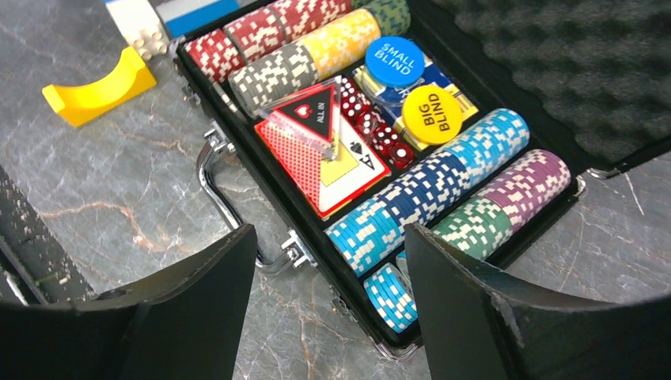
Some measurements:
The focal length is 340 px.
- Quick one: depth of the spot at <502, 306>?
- 0.06 metres
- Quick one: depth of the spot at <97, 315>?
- 0.05 metres
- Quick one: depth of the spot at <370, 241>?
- 0.22 metres
